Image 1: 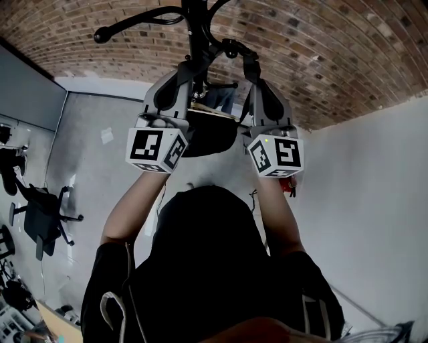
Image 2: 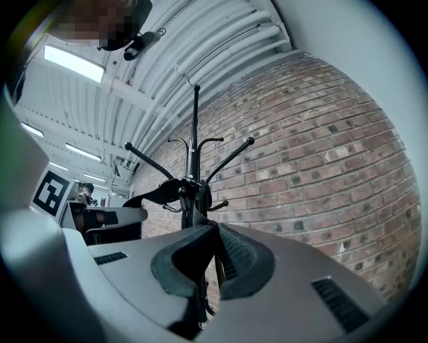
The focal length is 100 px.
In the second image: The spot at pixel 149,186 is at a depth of 1.43 meters.
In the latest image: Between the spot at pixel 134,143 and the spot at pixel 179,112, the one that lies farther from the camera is the spot at pixel 134,143.
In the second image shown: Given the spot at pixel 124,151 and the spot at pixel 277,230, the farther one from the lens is the spot at pixel 124,151.
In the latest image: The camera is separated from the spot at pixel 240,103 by 0.68 meters.
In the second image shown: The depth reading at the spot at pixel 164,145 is 1.47 meters.
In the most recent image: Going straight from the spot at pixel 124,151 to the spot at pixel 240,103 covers 3.23 meters.
